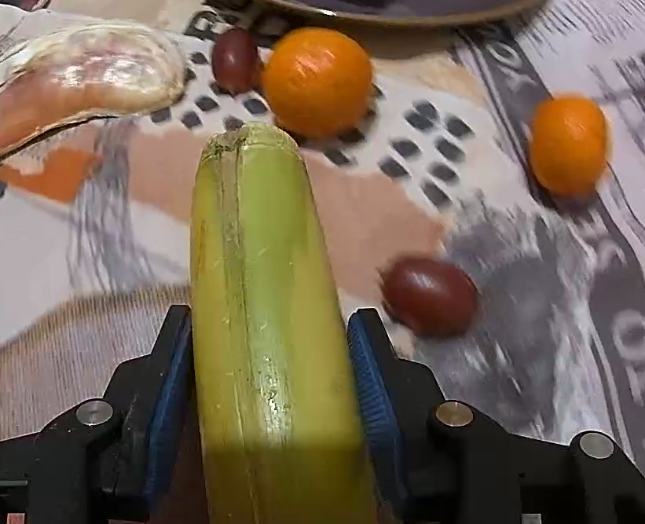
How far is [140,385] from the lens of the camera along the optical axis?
0.282 ft

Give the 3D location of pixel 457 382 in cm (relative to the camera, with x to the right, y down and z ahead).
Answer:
(3.8, 3.4, 13.2)

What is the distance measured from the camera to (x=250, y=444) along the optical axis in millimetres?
89

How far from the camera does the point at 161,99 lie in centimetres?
17.2

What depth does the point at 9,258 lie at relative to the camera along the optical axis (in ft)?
0.463

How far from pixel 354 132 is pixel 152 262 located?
8.0 cm

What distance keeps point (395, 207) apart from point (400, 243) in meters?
0.012

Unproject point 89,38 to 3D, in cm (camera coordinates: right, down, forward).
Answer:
(-9.6, -9.2, 17.0)

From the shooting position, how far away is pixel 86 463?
2.58 inches

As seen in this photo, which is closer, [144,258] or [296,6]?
[144,258]

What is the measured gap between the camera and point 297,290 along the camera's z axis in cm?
10.5

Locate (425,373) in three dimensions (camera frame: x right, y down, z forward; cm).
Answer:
(2.1, 2.3, 9.5)

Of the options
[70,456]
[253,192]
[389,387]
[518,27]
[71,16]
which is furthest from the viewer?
[71,16]

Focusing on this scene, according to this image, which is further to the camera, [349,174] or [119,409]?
[349,174]

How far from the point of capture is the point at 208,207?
0.375ft

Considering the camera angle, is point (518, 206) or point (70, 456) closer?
point (70, 456)

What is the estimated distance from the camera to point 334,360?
0.100 meters

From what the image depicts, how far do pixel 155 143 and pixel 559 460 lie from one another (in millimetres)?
156

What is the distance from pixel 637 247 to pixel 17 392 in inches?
7.98

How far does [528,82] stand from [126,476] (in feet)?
0.613

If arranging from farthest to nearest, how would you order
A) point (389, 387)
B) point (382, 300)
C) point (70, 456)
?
point (382, 300) > point (389, 387) > point (70, 456)

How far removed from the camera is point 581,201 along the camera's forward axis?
15.4cm

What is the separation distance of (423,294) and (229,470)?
2.74 inches
